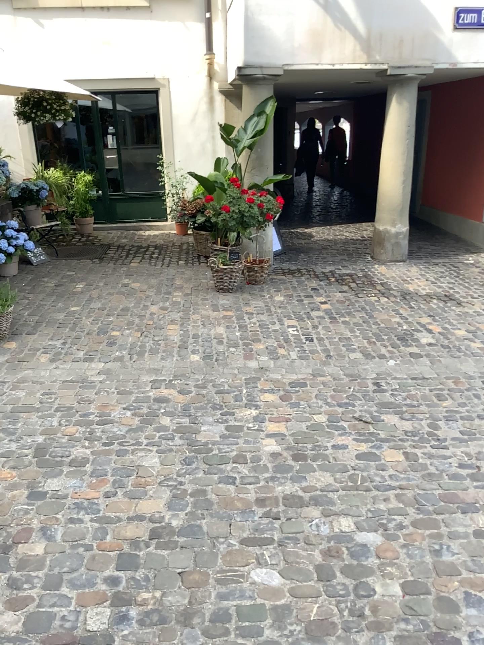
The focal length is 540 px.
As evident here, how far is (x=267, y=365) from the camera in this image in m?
3.84

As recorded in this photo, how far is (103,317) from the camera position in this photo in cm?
478

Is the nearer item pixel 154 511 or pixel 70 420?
pixel 154 511

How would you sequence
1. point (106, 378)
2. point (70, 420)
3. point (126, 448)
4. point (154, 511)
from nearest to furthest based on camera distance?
point (154, 511) < point (126, 448) < point (70, 420) < point (106, 378)

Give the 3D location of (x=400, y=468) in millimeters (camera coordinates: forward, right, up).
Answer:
(2641, 788, -756)

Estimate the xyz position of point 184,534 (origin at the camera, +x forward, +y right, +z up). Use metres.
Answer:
(2.18, -0.23, -0.89)

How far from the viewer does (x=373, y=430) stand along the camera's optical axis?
298 centimetres

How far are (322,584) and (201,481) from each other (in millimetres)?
775

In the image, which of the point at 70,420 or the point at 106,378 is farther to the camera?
the point at 106,378

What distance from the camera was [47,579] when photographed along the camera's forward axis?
194cm

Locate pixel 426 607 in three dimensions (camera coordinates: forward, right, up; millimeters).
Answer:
(1849, 639, -1007)

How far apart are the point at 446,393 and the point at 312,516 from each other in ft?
5.15

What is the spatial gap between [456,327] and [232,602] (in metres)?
3.41

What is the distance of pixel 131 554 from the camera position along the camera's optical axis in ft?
6.78

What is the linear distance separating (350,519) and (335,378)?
1.45 m

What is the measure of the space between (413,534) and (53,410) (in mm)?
2066

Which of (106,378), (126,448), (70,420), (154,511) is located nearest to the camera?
(154,511)

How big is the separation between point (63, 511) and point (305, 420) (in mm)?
1400

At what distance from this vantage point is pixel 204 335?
4.40 m

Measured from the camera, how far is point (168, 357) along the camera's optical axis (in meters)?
3.94

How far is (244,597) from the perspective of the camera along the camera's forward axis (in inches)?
74.4

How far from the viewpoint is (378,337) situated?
4375 mm
